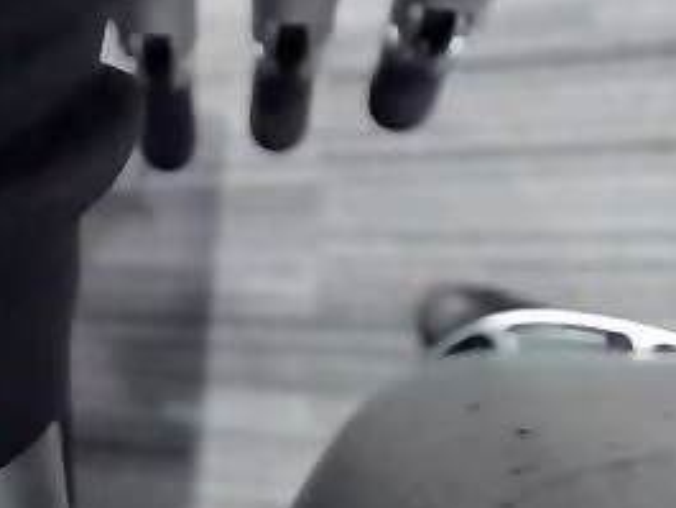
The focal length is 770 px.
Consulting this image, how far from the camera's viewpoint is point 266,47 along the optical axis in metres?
0.153

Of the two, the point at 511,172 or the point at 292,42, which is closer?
the point at 292,42

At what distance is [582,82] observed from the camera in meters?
0.596

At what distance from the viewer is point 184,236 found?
0.646 m

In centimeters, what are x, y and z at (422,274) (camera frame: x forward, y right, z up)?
(60.5, 6.2, -1.5)

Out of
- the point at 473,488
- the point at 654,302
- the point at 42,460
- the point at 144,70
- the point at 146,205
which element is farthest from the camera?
the point at 146,205

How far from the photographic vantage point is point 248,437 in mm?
619

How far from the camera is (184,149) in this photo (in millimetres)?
179

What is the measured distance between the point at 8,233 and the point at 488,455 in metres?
0.072

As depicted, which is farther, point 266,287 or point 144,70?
point 266,287

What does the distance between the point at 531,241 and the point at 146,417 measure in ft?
1.107

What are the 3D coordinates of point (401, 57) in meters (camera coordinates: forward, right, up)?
(0.151, 0.012, 0.038)

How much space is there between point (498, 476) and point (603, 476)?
1.4 centimetres

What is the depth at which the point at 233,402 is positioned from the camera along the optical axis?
0.624 meters

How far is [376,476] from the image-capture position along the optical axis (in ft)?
0.348

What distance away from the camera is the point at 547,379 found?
132 millimetres

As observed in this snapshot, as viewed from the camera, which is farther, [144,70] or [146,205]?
[146,205]

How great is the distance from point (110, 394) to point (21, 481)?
0.601 meters

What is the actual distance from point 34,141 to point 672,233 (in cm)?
57.7

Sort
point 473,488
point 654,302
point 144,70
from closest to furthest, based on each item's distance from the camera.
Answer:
point 473,488, point 144,70, point 654,302

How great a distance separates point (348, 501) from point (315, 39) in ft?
0.298

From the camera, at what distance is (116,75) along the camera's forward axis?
70 millimetres

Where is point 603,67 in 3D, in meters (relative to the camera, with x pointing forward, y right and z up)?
(0.594, 0.190, 0.136)
